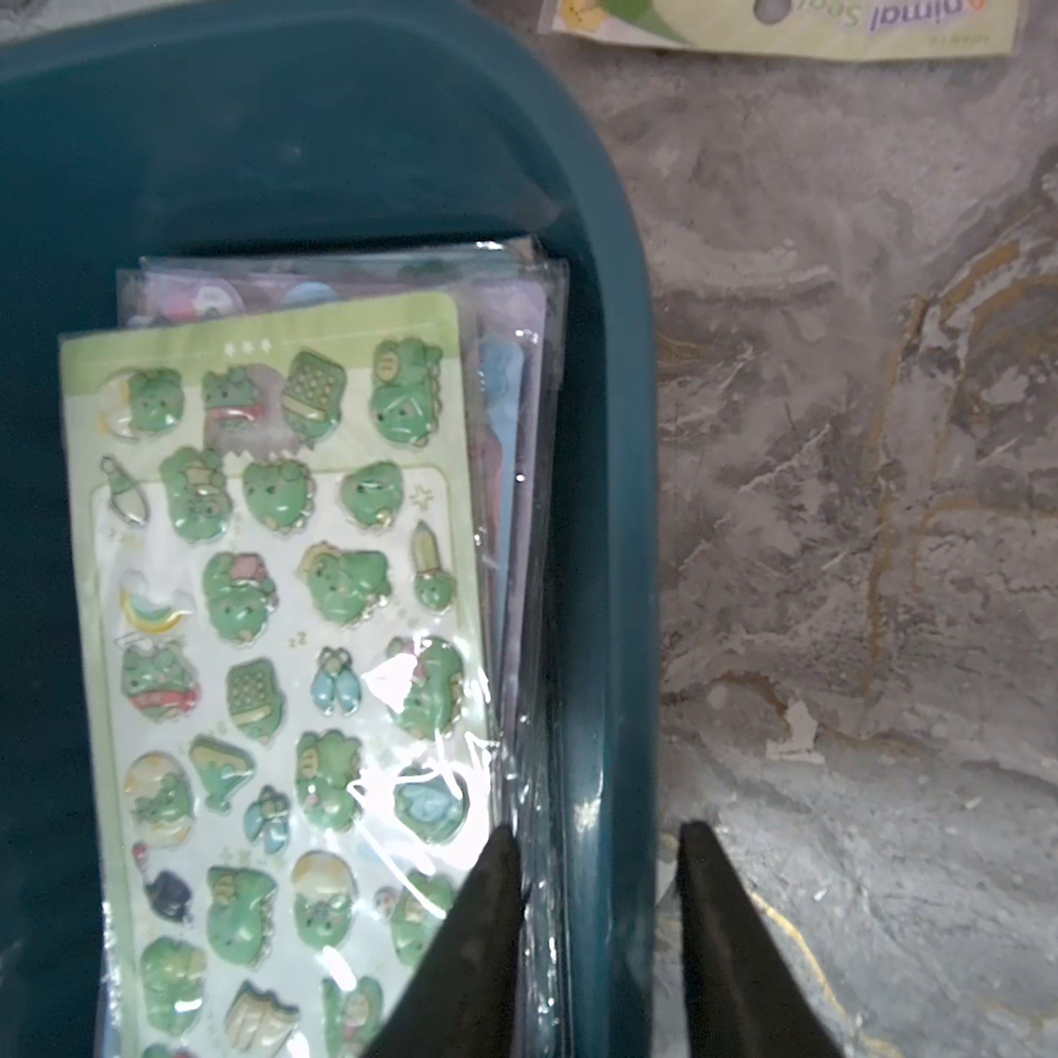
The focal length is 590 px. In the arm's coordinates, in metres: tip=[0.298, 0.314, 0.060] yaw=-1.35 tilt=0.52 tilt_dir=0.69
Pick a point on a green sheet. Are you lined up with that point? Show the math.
Green sheet: at (279, 596)
Where the gripper would land: (662, 751)
Gap right in the picture ~ -0.072 m
Gap up in the picture ~ 0.037 m
Picture right, in the arm's axes = (cos(yaw), sin(yaw)) = (cos(-1.35), sin(-1.35)) = (0.219, -0.976)
Picture up, in the arm's axes = (-sin(yaw), cos(yaw)) = (0.976, 0.219)
Move = gap right * picture right + gap up * picture up = -0.072 * (0.219, -0.976) + 0.037 * (0.976, 0.219) = (0.020, 0.078) m
Target = tip + move = (0.298, 0.314) + (0.020, 0.078) = (0.318, 0.392) m
Length of the move = sqrt(0.020**2 + 0.078**2) = 0.081 m
Lined up (within 0.02 m)? 0.081 >= 0.02, so no
